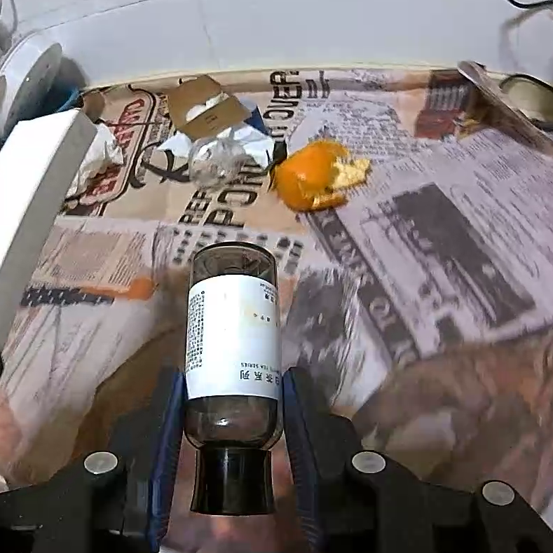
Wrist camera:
Could you tell me whether the bottle at (233,382) would fit into a gap 6 centimetres wide? Return JSON. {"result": true}
From where this photo was taken, how far away is the bottle at (233,382) in centimeters? Round it. Return JSON. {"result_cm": 11}
